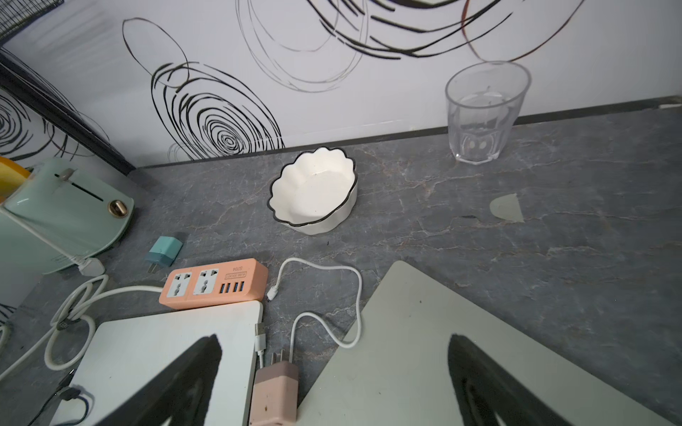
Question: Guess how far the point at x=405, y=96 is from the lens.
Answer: I'd estimate 15.4 in.

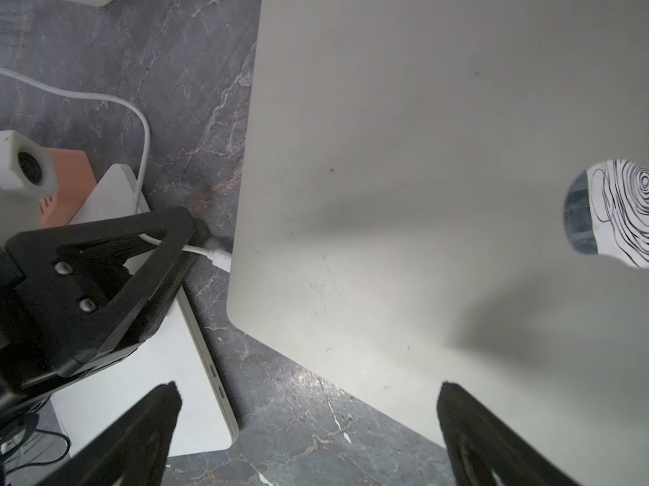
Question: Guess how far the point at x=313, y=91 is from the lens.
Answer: I'd estimate 4.9 in.

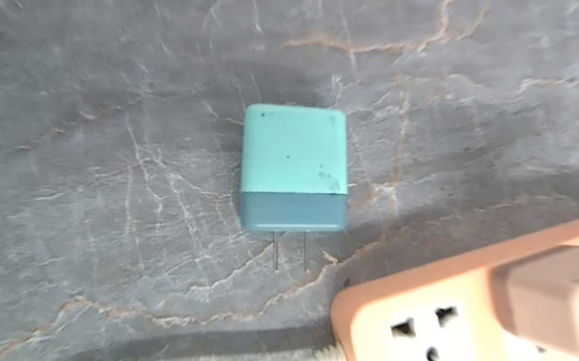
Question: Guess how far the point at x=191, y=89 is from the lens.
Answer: I'd estimate 7.8 in.

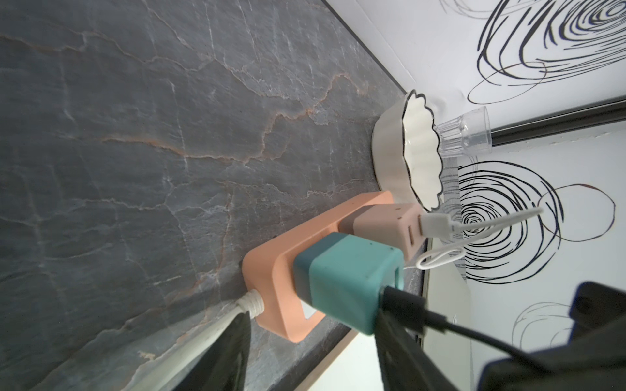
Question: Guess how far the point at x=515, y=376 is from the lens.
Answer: I'd estimate 2.5 in.

